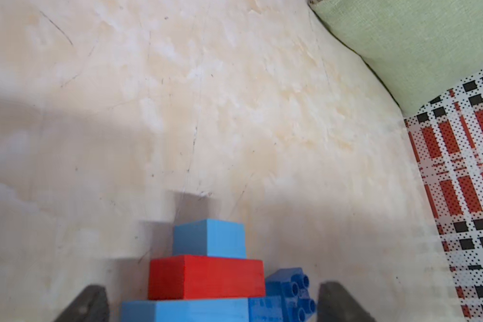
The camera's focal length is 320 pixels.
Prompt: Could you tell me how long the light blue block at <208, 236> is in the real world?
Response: roughly 0.044m

